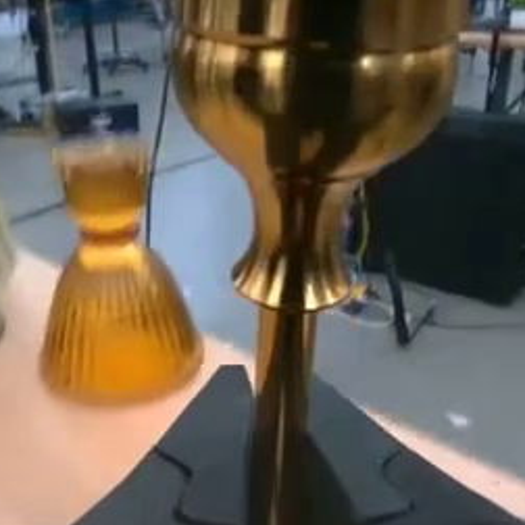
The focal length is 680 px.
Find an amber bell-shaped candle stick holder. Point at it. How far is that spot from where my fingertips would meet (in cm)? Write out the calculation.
Where the fingertips would meet: pixel (260, 392), depth ~ 10.9 cm
Amber bell-shaped candle stick holder: pixel (123, 346), depth ~ 26.3 cm
Forward = object depth - fingertip depth = 26.3 - 10.9 = 15.4 cm
Right of the fingertips ~ -3.8 cm
Down from the fingertips ~ 0.9 cm
Straight-line distance = sqrt(forward**2 + right**2 + down**2) = sqrt(15.4**2 + (-3.8)**2 + 0.9**2) = 15.9 cm
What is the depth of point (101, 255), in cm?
26.2
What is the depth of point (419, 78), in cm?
7.2
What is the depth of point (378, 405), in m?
1.844
